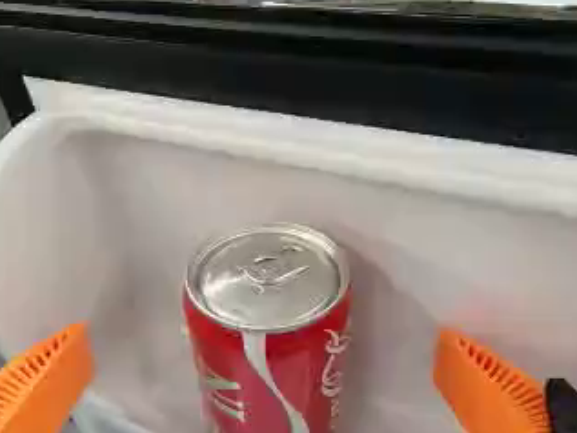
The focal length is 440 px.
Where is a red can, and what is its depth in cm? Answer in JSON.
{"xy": [264, 299], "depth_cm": 13.7}
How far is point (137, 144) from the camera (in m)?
0.18
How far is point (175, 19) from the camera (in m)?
0.15
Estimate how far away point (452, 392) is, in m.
0.17
